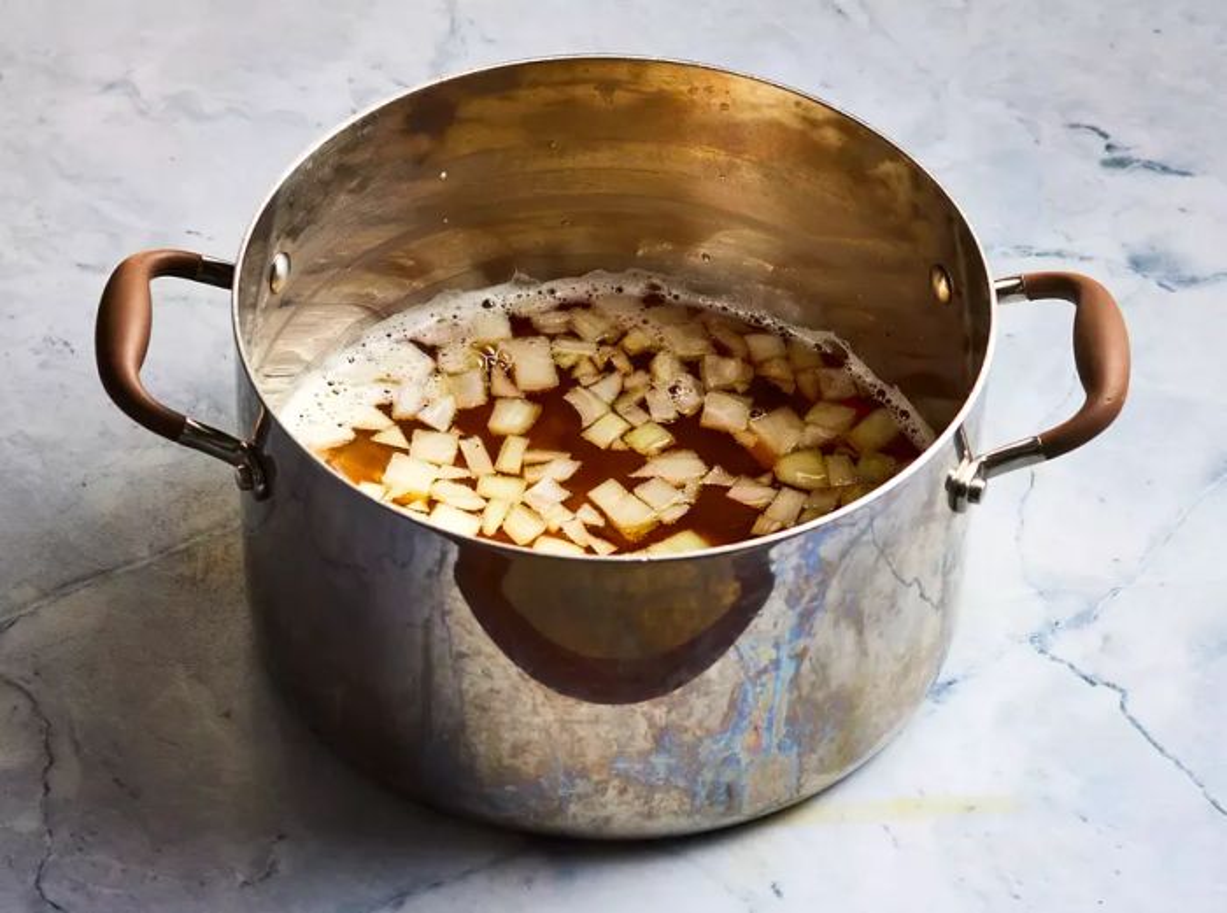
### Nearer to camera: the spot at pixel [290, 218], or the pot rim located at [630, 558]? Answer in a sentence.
When the spot at pixel [290, 218] and the pot rim located at [630, 558] are compared by distance to the camera, the closer is the pot rim located at [630, 558].

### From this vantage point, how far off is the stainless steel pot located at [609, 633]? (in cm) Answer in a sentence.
The stainless steel pot located at [609, 633] has a depth from the camera of 100.8 cm.

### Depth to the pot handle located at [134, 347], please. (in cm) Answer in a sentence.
From where the picture was taken, the pot handle located at [134, 347] is about 105.9 cm away.

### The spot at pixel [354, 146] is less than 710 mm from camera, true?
no

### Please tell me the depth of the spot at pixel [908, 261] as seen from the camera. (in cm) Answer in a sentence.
The spot at pixel [908, 261] appears at a camera distance of 120.5 cm.

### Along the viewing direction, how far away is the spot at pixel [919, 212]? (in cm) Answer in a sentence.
The spot at pixel [919, 212] lies at roughly 117.4 cm from the camera.

